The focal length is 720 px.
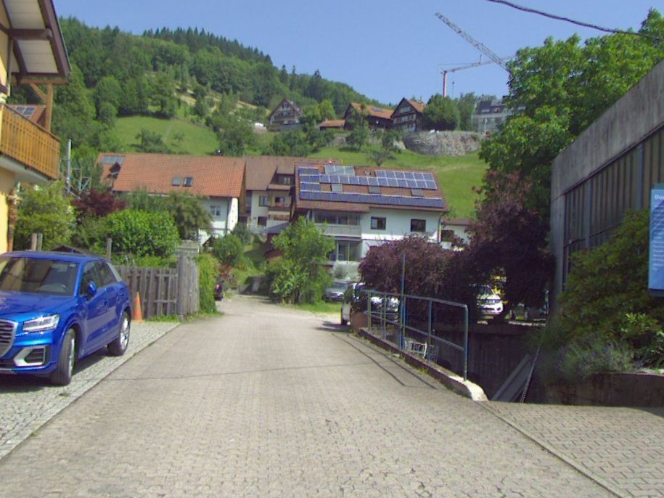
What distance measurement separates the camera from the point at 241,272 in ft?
214

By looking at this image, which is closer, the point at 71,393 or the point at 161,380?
the point at 71,393

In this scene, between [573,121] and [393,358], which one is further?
[573,121]

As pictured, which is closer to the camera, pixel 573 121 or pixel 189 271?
pixel 189 271

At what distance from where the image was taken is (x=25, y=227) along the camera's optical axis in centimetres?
2623

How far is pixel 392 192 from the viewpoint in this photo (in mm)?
73675

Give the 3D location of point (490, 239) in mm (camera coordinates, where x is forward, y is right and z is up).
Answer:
(21707, 4566, 254)

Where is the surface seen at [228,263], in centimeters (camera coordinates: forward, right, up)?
(6027, -881, -117)

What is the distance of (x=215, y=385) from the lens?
8.94m

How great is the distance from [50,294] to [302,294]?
32.6 metres

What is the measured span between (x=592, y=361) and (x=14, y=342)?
7981 mm

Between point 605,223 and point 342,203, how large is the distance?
54254mm

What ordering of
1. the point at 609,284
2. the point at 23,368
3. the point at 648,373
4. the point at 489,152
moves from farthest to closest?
the point at 489,152 > the point at 609,284 > the point at 648,373 > the point at 23,368

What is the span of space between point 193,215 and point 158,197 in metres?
5.37

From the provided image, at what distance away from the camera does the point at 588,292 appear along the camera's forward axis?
12.3m

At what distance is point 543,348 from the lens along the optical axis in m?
12.1

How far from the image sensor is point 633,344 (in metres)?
12.3

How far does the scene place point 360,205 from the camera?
7071 cm

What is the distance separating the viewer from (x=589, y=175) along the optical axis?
17.8 meters

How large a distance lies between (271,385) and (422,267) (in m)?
11.8

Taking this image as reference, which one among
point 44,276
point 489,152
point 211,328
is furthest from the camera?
point 489,152

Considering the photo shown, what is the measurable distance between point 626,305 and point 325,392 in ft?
17.7

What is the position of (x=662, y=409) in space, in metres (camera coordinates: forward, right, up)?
(7.99, 3.48, -1.64)
